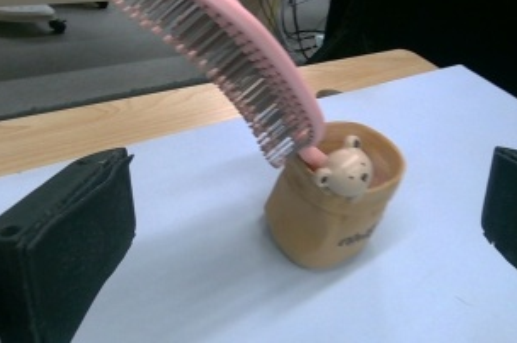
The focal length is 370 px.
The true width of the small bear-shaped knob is 3 cm.
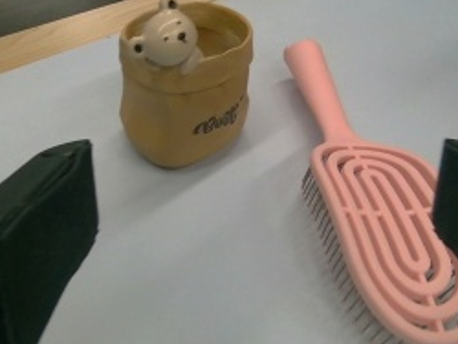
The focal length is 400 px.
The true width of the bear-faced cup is 7 cm.
